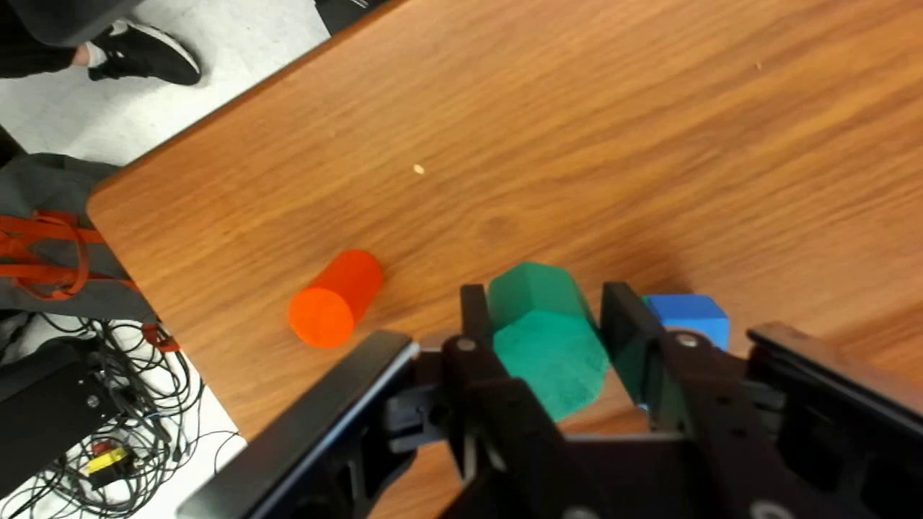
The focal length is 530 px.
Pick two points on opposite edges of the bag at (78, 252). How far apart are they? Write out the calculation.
Real size ≈ 30.5 cm
Edge pixels: (78, 160), (78, 316)
Size in pixels = 316 - 160 = 156 px
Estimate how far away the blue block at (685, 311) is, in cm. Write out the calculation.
Real size ≈ 4.1 cm
Edge pixels: (647, 296), (729, 328)
Size in pixels = sqrt((729 - 647)^2 + (328 - 296)^2) = 88 px
Depth = focal length * real size / size in pixels = 530 * 4.1 / 88 = 24.7 cm
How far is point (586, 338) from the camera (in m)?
0.156
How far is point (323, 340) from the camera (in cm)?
24.6
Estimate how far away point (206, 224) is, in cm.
30.3
